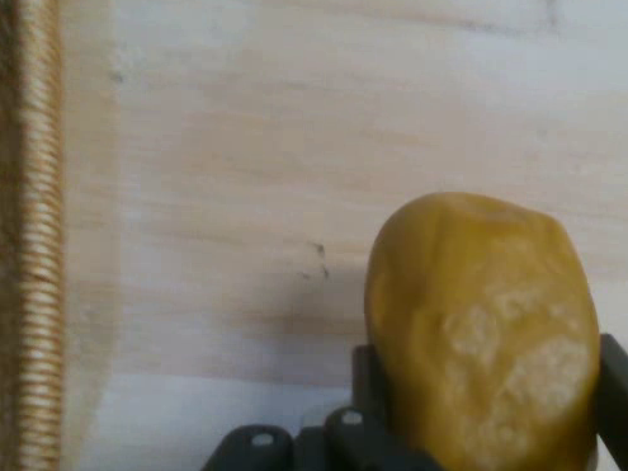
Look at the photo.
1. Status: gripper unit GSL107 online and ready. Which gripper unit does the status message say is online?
The status message says unit GSL107 is online.
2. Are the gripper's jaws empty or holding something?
Holding something
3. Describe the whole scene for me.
A shiny, lumpy, yellow-brown object that looks like a potato sits between the dark jaws of a gripper at the lower right. Behind it is a pale wooden surface with visible grain and a few dark marks. A woven, tan-coloured edge runs down the left side.
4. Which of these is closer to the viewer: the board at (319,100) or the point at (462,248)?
point at (462,248)
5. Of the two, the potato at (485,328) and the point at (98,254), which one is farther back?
point at (98,254)
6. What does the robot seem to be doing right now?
It seems to be gripping a potato-like object over a wooden surface.
